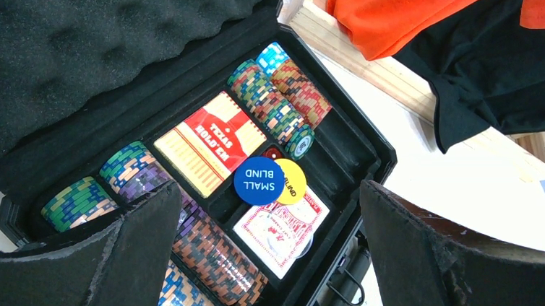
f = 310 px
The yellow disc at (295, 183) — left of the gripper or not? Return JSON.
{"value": false}
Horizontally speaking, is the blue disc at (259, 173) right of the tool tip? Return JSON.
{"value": false}
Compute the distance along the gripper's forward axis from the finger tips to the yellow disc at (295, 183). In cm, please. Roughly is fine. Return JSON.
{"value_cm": 10}
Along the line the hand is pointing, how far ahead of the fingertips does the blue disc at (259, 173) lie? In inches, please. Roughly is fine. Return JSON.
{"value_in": 4}
